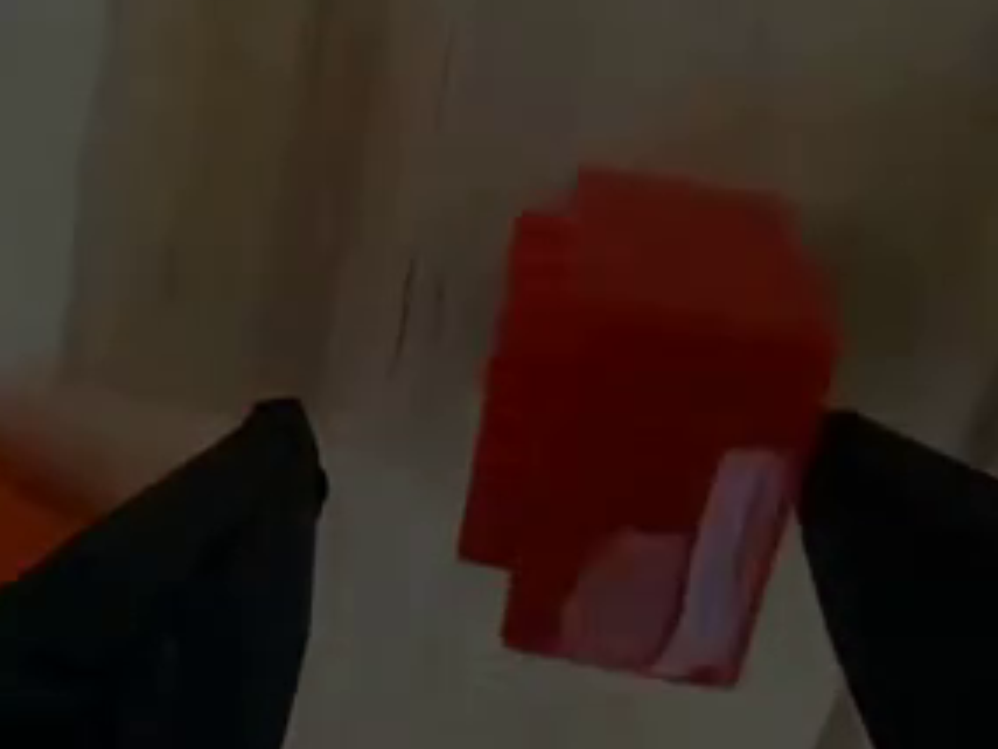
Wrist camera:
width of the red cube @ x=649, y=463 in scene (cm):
2.5
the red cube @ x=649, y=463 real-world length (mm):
43
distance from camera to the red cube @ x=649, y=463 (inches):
3.4
